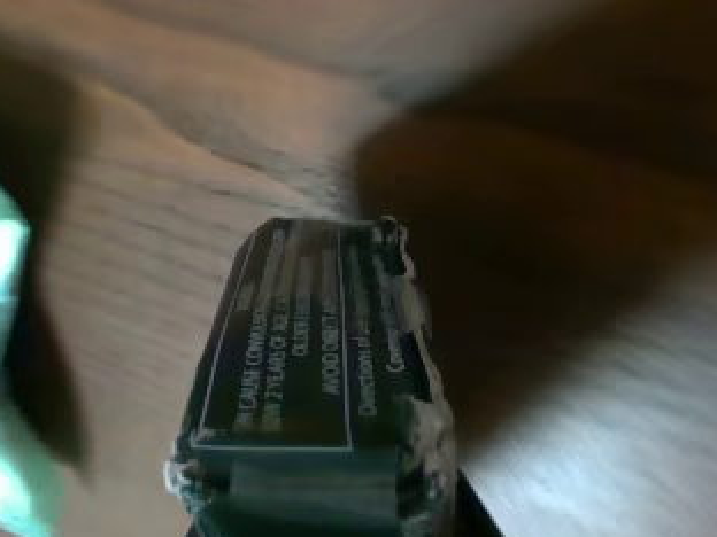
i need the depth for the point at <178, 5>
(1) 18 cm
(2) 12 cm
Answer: 2
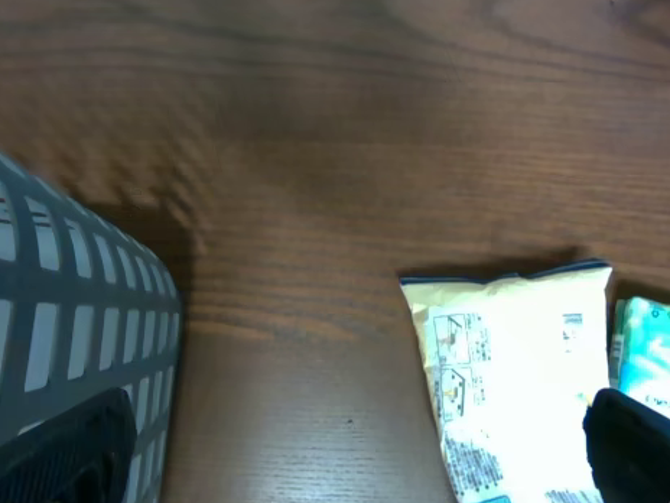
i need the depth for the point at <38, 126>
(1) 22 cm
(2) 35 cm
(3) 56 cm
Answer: 2
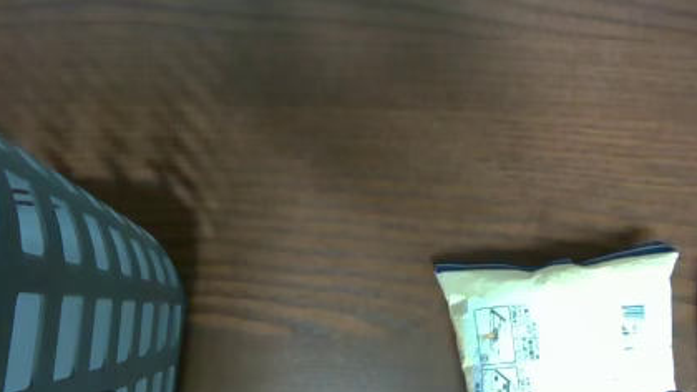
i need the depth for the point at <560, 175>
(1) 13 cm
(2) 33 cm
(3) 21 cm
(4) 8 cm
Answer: 2
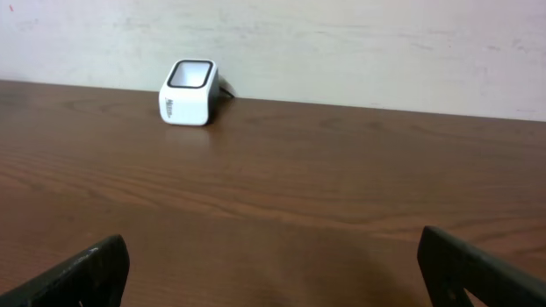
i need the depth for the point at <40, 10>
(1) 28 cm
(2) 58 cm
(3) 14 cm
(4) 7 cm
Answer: 2
